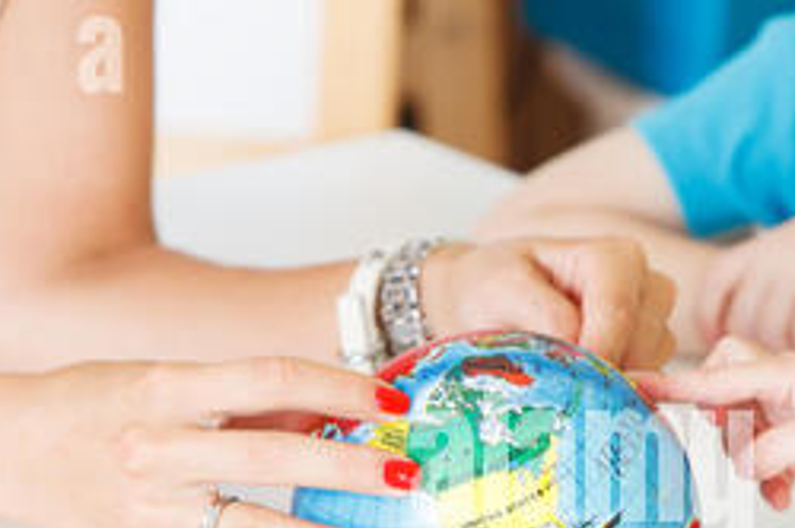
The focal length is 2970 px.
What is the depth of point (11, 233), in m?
1.419
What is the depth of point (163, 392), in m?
1.122
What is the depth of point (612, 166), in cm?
172.0
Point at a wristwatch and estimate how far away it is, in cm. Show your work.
Location: (383, 306)
Opposite edges: (354, 370), (414, 243)
Size in pixels = √((414 − 354)² + (370 − 243)²) = 140 px
Real size ≈ 6.5 cm
Distance from the camera = focal length × real size ÷ size in pixels = 2970 × 6.5 ÷ 140 = 137.9 cm
